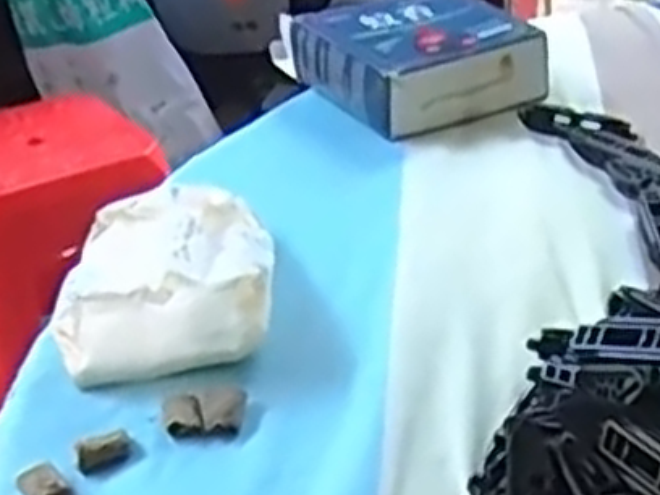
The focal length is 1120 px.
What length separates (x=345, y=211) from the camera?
0.70 meters

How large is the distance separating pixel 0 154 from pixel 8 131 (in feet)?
0.32

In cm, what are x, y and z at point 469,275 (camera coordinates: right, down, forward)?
(7.8, 1.6, 62.4)

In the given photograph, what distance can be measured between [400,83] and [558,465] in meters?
0.39

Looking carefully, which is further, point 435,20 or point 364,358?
point 435,20

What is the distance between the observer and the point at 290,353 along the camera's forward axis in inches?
22.72

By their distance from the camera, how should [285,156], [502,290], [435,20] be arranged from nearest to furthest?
[502,290] < [285,156] < [435,20]

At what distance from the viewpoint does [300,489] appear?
1.587 feet

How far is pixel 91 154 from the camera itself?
166.3 cm

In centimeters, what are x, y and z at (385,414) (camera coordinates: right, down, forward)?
(2.6, 7.9, 52.4)

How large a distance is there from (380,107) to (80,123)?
1.05 m

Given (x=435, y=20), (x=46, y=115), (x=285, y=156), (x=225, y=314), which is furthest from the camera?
(x=46, y=115)

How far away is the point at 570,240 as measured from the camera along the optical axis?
65.7cm

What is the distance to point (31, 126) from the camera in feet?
5.83

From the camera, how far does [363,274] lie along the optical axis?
0.64 meters

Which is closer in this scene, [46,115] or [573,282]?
[573,282]

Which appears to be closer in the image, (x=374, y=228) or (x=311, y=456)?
(x=311, y=456)

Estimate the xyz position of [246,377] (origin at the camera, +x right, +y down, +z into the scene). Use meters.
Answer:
(-0.041, 0.065, 0.558)

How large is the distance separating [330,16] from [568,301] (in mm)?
368

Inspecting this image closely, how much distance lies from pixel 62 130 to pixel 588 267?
1.25 meters

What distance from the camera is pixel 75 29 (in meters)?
2.41

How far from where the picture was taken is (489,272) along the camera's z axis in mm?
626

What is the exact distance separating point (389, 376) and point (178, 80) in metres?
1.98
